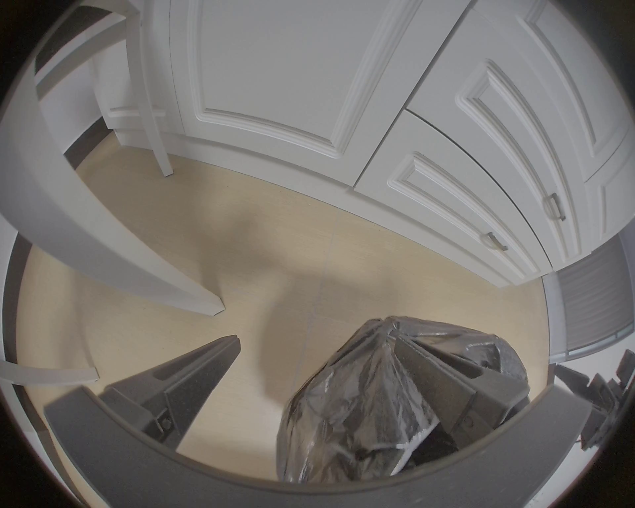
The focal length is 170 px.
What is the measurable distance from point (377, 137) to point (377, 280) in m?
0.28

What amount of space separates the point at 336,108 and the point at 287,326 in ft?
1.19

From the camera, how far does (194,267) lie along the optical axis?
0.913 feet

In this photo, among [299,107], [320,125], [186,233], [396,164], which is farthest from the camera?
[186,233]

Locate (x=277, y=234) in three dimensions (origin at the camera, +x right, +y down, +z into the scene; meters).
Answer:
(-0.082, -0.041, 0.349)

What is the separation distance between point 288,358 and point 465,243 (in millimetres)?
501

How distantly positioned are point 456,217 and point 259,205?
44.3 cm

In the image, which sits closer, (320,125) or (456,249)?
(320,125)

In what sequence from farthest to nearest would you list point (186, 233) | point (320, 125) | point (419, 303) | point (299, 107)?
point (419, 303), point (186, 233), point (320, 125), point (299, 107)

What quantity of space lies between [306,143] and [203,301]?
0.30 metres

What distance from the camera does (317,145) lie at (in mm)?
274

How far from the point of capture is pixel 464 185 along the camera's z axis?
0.795 ft

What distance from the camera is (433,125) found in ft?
0.59

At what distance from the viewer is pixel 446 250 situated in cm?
43.3

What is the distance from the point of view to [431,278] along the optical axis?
0.42 meters

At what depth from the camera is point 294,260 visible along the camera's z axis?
1.110 feet

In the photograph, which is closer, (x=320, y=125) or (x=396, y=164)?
(x=320, y=125)

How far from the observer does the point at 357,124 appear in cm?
22.1

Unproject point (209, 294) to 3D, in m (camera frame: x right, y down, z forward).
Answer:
(-0.152, 0.056, 0.215)

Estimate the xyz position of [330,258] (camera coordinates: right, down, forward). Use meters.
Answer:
(0.029, 0.008, 0.362)

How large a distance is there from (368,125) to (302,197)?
224 millimetres

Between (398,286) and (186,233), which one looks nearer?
(186,233)

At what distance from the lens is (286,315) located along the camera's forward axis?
0.29 m
